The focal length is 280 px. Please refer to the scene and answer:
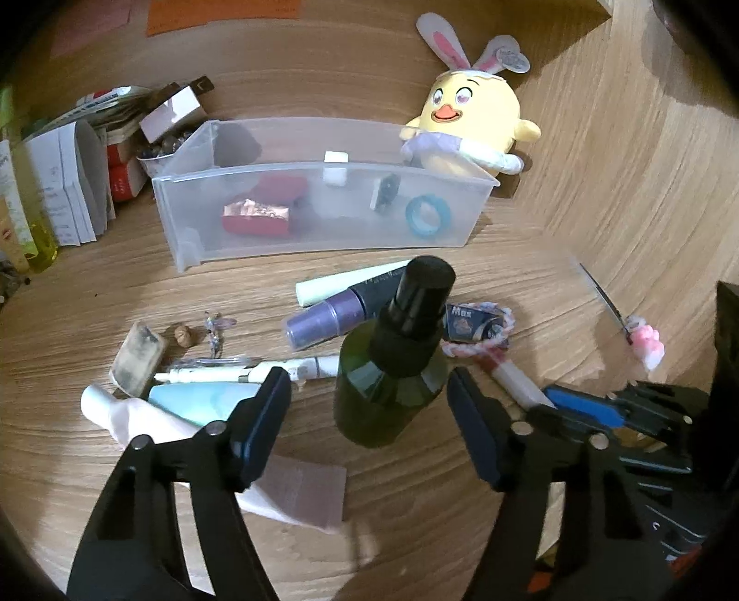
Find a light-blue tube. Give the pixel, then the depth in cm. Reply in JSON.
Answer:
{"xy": [203, 402], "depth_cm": 11.1}

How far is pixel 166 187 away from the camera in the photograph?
0.13 meters

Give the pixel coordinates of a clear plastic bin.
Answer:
[324,240]

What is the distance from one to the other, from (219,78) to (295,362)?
0.37 metres

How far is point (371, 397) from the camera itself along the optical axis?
0.09m

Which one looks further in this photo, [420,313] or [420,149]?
[420,149]

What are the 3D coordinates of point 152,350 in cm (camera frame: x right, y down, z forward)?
(-11.8, 2.8, 11.9)

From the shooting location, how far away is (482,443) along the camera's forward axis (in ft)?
0.24

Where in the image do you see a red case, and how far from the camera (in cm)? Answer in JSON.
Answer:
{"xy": [259, 222], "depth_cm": 18.1}

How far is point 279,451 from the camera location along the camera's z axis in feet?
0.38

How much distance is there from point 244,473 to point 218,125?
31.4 centimetres

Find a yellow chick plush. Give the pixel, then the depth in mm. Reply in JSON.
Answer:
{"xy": [471, 119], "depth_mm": 282}

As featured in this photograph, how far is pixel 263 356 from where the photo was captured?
0.15m

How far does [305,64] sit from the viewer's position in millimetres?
278

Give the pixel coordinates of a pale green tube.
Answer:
(347, 281)

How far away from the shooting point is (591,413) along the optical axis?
11.7 centimetres

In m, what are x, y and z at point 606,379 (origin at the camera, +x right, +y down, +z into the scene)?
(0.203, 0.069, 0.172)

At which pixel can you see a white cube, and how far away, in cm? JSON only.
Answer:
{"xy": [335, 173], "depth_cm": 16.8}

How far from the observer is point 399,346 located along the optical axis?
0.271ft

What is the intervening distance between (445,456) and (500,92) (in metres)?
0.40

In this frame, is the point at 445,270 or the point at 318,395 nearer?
the point at 445,270

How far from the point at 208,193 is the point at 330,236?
0.10 metres

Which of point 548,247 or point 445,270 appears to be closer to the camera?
point 445,270
